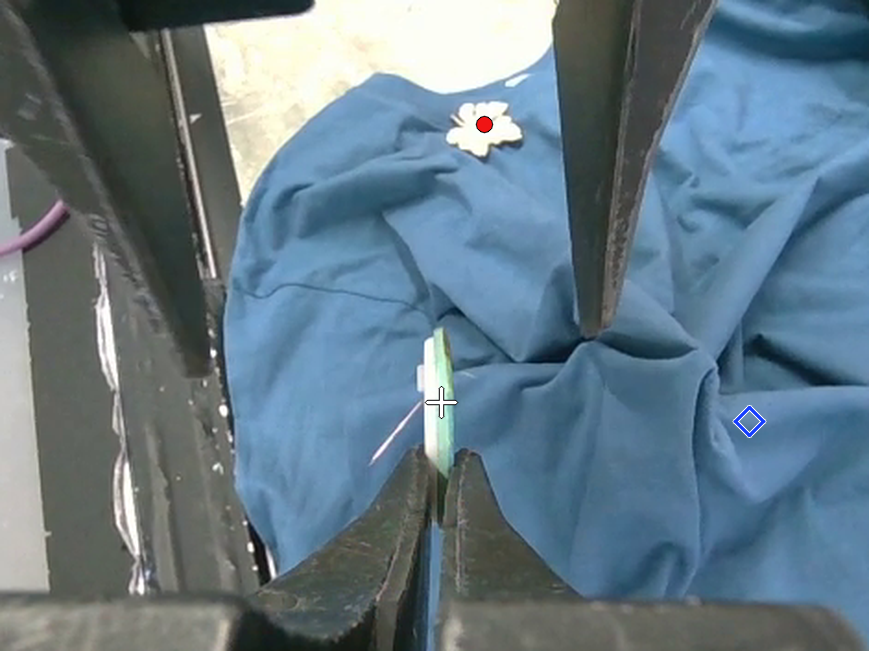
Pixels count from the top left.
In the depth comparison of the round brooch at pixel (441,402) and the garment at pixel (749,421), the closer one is the round brooch.
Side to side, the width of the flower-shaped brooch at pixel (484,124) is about 41 mm.
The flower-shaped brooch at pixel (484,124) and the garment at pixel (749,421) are 248 mm apart.
